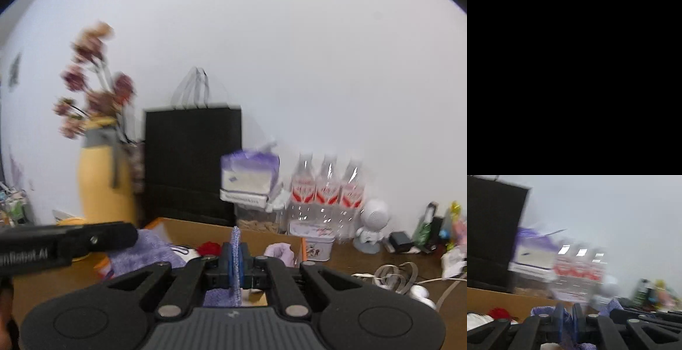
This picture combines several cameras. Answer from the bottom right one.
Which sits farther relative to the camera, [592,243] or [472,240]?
[592,243]

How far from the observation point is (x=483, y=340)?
0.074 m

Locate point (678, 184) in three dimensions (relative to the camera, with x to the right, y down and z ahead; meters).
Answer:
(0.476, -0.352, 0.704)

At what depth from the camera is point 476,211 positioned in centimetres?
39.3

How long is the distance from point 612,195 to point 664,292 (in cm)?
49.5

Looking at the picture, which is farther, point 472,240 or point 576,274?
point 576,274

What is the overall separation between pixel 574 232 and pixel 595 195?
0.143 meters

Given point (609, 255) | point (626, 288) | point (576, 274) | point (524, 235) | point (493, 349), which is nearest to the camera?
point (493, 349)

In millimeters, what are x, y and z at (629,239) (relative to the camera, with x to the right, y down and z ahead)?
(210, -87, 692)

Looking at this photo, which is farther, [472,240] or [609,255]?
[609,255]

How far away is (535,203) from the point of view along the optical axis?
53.4 cm

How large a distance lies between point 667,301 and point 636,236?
330 millimetres

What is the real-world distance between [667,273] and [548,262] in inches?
25.57

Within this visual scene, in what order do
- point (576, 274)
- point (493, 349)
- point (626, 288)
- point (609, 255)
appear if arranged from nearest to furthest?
point (493, 349)
point (576, 274)
point (609, 255)
point (626, 288)

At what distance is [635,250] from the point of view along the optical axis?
719 millimetres

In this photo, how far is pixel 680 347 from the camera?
0.203 feet

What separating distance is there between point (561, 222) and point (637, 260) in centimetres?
35.6

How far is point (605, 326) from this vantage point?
0.090m

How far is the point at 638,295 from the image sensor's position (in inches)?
30.27

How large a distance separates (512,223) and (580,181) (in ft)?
0.886

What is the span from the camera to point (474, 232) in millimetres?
405

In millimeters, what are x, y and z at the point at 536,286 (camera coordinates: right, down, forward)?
(-101, 63, 491)

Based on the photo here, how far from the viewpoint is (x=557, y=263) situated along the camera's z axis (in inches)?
22.63
